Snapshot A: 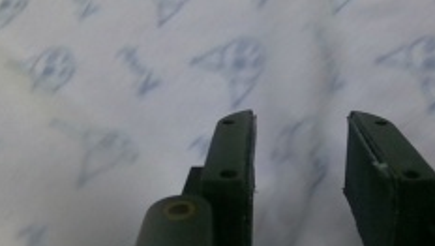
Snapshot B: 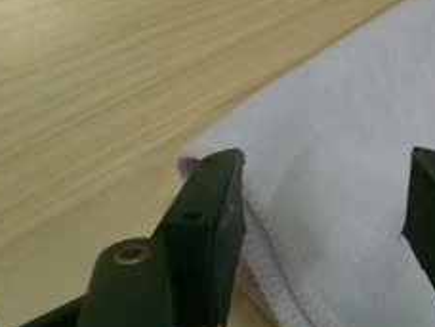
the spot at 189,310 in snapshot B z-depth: 3.0 inches
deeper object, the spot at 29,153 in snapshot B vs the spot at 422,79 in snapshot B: the spot at 422,79 in snapshot B
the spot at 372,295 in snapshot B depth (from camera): 4.8 inches
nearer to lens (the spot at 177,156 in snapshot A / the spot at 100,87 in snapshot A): the spot at 177,156 in snapshot A
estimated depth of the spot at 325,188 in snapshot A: 5.1 inches
